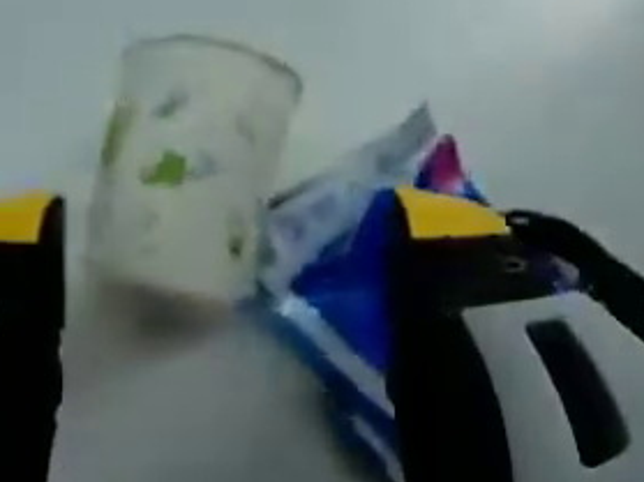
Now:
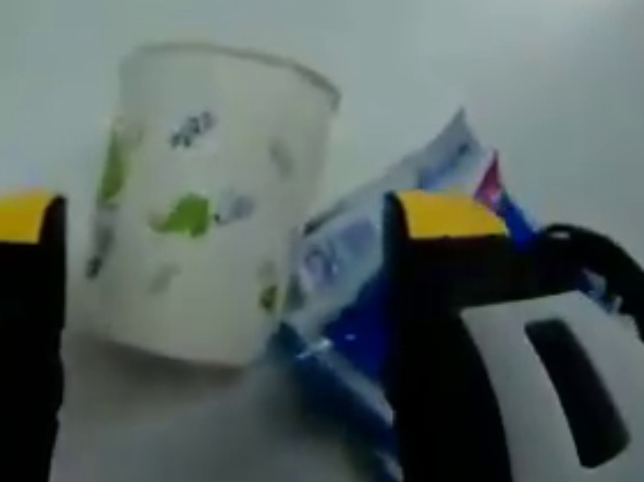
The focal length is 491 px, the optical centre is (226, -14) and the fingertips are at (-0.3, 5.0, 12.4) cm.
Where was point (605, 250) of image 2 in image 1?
[570, 236]
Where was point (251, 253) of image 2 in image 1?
[222, 204]
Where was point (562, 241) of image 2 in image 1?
[522, 226]
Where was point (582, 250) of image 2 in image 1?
[549, 238]
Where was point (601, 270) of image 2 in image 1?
[571, 259]
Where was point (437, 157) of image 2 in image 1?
[398, 145]
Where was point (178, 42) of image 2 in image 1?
[169, 35]
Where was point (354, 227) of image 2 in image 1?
[321, 200]
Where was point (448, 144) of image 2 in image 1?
[410, 133]
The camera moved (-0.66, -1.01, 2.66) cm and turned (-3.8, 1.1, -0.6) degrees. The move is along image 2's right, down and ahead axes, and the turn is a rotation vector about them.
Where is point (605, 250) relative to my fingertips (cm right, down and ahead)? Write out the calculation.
Same point in image 1: (570, 236)
Lens distortion: too large to triangulate
Depth: about 15.1 cm
Right of the camera: about 17.7 cm
Down from the camera: about 12.3 cm
Offset = (right, down, depth) - fingertips = (17.7, 12.3, 15.1) - (-0.3, 5.0, 12.4) = (18.0, 7.3, 2.7) cm
Between the fingers? no
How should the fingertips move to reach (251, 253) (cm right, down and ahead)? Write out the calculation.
Same point in image 1: (222, 204)
Lens distortion: too large to triangulate
Depth: about 9.3 cm
Right of the camera: about 0.5 cm
Down from the camera: about 5.7 cm
Offset = (right, down, depth) - fingertips = (0.5, 5.7, 9.3) - (-0.3, 5.0, 12.4) = (0.8, 0.7, -3.1) cm
Between the fingers? maybe
